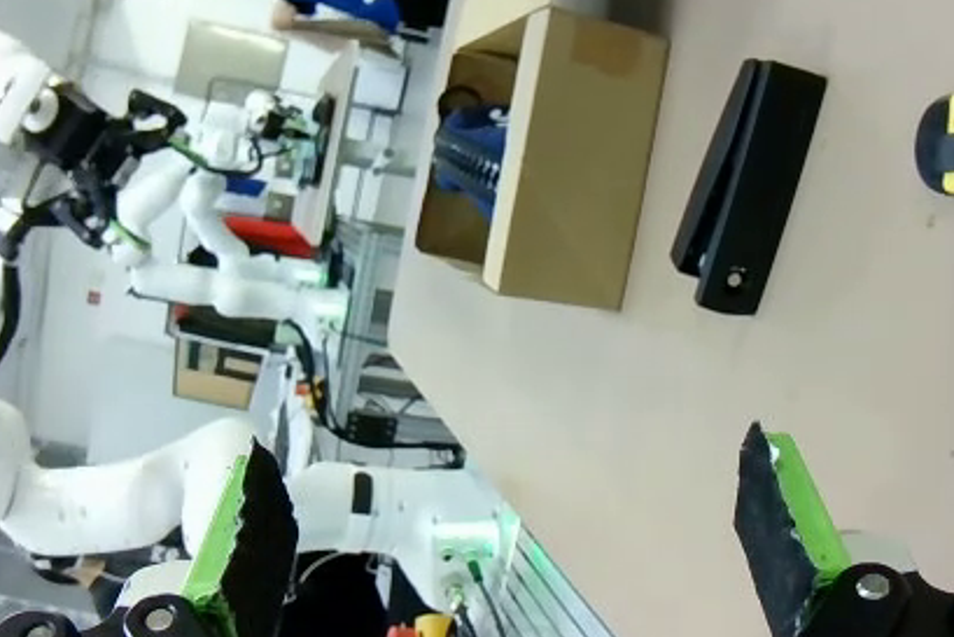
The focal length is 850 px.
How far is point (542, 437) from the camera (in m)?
0.626
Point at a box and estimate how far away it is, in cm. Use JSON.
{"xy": [577, 78], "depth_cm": 52.1}
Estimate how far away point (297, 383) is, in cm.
276.1
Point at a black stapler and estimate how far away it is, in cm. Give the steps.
Pixel: (742, 194)
Edges: (706, 306), (783, 66)
Size in the image = sqrt((783 - 706)**2 + (306 - 66)**2) = 252 px
Real size ~ 12.0 cm
Depth = focal length * real size / size in the image = 850 * 12.0 / 252 = 40.5 cm
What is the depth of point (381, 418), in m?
2.449
